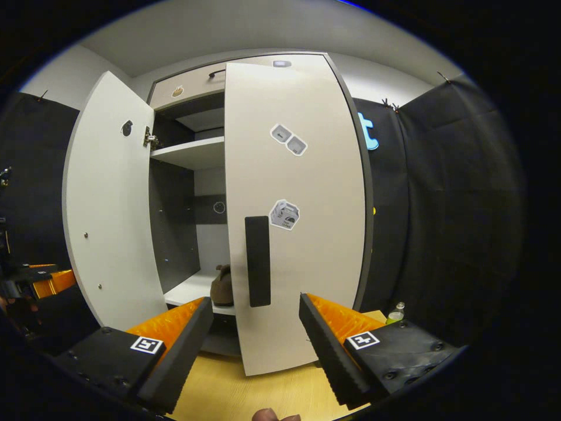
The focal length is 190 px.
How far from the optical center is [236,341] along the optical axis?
1.455ft

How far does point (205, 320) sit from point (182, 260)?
50.5 centimetres

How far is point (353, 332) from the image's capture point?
0.250 feet

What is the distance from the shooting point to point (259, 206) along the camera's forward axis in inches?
12.32

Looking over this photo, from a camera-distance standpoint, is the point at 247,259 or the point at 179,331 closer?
the point at 179,331

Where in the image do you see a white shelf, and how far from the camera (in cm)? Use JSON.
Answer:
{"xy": [184, 153], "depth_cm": 40.9}

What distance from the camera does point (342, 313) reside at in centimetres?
10.1

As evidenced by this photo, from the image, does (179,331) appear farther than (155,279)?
No

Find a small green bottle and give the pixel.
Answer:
(394,313)

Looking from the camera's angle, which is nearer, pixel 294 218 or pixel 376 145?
pixel 294 218

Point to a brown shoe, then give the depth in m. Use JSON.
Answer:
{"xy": [223, 286], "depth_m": 0.394}

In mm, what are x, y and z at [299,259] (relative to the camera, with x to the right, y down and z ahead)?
(36, 99, 324)

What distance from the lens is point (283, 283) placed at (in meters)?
0.323

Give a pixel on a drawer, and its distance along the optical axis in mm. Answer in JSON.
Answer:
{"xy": [187, 88], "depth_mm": 337}

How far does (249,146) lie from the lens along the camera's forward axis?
309 millimetres

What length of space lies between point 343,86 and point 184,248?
708mm

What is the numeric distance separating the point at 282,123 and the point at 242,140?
0.085 metres

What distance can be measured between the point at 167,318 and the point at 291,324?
1.084 feet

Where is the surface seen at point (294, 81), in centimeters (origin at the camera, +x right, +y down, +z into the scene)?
(4.6, -31.8, 31.8)

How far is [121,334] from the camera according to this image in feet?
0.153

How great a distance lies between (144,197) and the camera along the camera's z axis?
35.2cm
